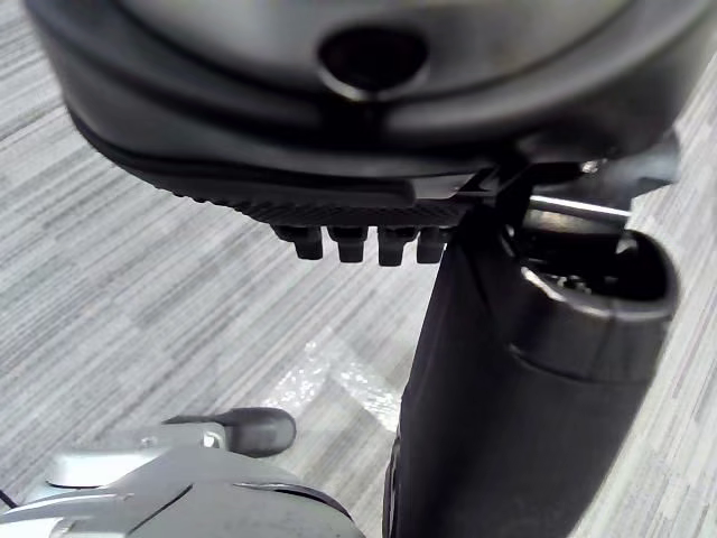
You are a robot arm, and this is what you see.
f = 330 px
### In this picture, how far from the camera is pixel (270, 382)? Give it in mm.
541 millimetres.

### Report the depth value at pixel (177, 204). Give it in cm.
56.4 centimetres.

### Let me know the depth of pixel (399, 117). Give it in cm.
4.8 centimetres.

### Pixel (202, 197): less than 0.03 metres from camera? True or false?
False.

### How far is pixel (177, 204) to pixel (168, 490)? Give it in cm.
55.0 centimetres.

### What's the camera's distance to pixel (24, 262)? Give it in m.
0.502 metres.

